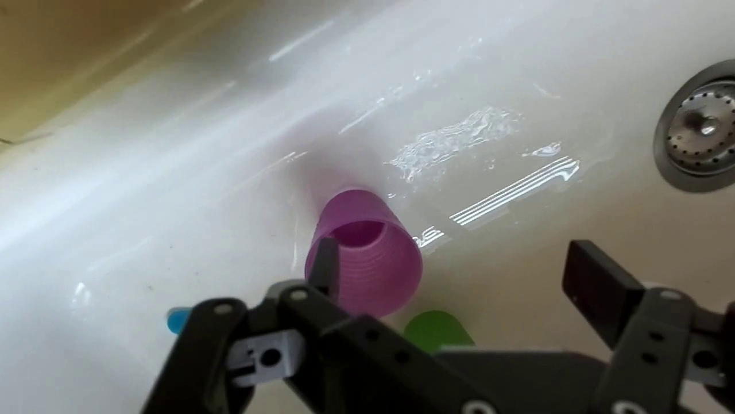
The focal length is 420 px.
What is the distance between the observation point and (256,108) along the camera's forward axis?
0.30 metres

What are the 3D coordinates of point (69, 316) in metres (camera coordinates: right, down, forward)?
(-0.248, 0.089, 0.348)

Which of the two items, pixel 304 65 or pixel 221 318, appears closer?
pixel 221 318

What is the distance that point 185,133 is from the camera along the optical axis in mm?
308

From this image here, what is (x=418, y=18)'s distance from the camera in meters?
0.29

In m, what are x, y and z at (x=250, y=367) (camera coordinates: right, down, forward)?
(-0.032, 0.042, 0.112)

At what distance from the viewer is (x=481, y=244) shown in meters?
0.37

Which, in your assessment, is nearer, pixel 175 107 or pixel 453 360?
pixel 453 360

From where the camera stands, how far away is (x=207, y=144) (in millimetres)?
312

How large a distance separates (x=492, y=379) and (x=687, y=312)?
0.06m

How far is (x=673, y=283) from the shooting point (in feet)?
1.33

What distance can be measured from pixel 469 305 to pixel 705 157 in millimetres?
239

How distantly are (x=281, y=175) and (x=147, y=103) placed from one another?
0.344ft

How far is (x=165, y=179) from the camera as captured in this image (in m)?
0.32

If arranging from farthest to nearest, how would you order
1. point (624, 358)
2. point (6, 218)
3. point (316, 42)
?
1. point (6, 218)
2. point (316, 42)
3. point (624, 358)

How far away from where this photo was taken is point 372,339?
9.0 centimetres

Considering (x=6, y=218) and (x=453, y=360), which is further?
(x=6, y=218)

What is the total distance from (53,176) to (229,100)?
0.14 m

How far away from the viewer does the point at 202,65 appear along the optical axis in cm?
29.2

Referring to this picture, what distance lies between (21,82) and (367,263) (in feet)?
0.89

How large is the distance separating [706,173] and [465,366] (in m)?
0.40

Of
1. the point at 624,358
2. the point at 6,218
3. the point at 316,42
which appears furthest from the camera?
the point at 6,218

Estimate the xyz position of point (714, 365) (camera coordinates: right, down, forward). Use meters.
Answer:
(0.092, 0.042, 0.112)
